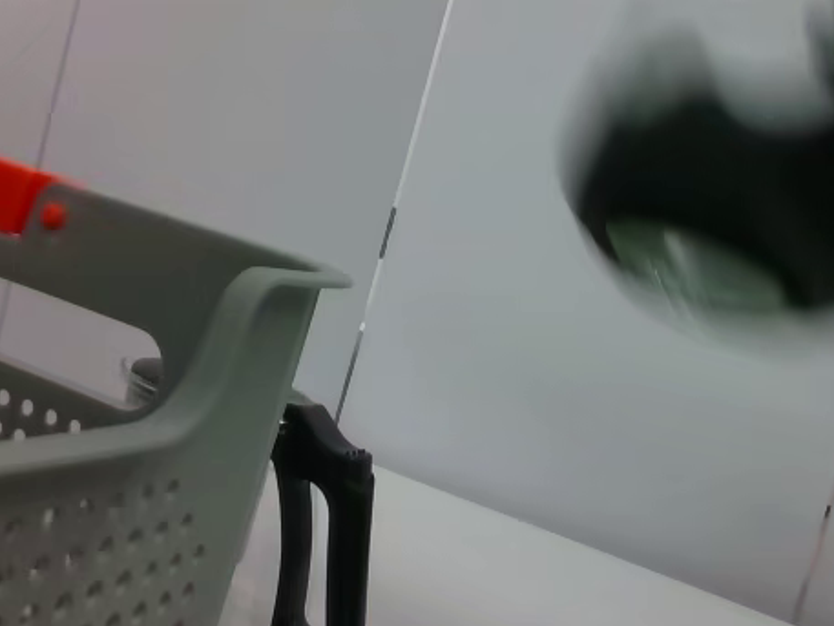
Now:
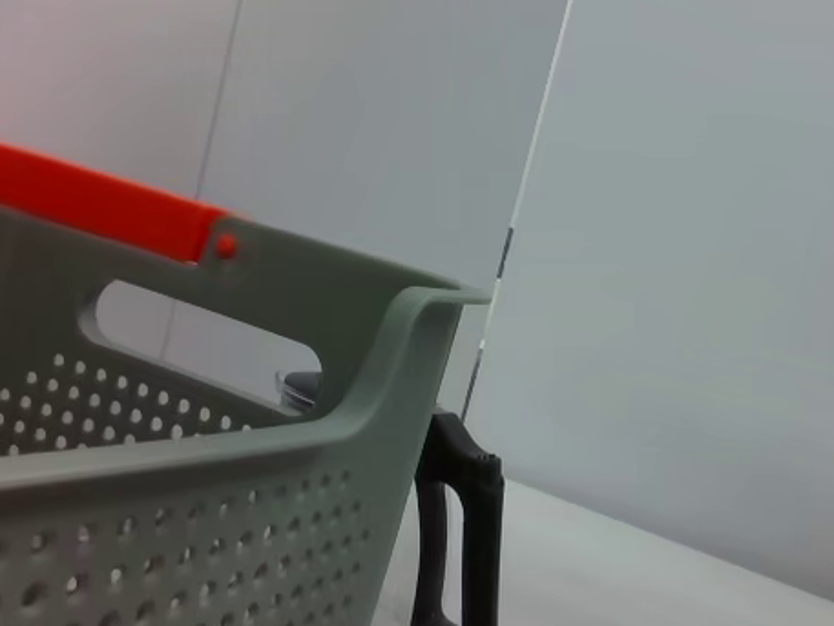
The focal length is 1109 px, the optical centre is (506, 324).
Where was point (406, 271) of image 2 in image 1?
[253, 248]
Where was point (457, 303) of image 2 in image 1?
[311, 287]
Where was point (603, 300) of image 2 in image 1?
[487, 284]
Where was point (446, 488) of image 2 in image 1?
[311, 486]
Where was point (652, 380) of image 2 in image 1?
[537, 368]
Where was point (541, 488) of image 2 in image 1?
[420, 478]
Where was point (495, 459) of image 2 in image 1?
[365, 454]
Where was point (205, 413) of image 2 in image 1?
[27, 406]
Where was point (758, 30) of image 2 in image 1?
[649, 9]
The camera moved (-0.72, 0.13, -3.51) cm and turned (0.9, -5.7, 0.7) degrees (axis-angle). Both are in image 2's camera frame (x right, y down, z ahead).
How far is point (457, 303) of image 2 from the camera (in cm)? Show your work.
Match in image 1: (311, 287)
Lens distortion: small
Corrected for the turn = (311, 287) rotated by (-0.9, 5.7, -0.7) degrees = (423, 306)
Disparity in x = 423 − 457 = -34 px
Pixels from centre = 423 − 506 = -83 px
Depth = (focal length × move right − pixels from centre × move ahead) / disparity = (1109 × (-0.72) − (-83) × (-3.51)) / (-34) = (-798.48 − 291.33) / (-34) = -1089.81 / (-34) = 32.1 cm
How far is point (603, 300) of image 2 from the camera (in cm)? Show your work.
Match in image 1: (487, 284)
Lens distortion: small
Corrected for the turn = (487, 284) rotated by (-0.9, 5.7, -0.7) degrees = (597, 301)
Disparity in x = 597 − 603 = -6 px, too small to triangulate
Estimated depth ≈ 90.6 cm
